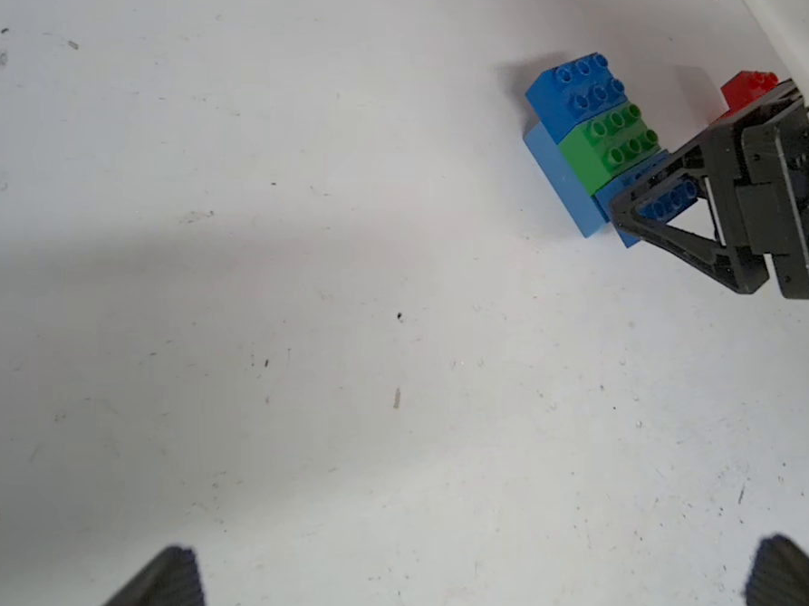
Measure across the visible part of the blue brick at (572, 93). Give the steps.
True span ≈ 4.7 cm
Endpoints: (537, 115), (608, 73)
Apparent span = √((608 − 537)² + (115 − 73)²) = 82 px
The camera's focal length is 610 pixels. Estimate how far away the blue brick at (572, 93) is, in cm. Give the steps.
Distance = focal length × true span ÷ apparent span = 610 × 4.7 ÷ 82 = 35.0 cm
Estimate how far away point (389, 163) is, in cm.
29.8
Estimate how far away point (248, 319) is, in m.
0.24
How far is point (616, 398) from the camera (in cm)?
30.1
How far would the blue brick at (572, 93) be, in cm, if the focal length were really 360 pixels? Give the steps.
Distance = focal length × true span ÷ apparent span = 360 × 4.7 ÷ 82 = 20.6 cm
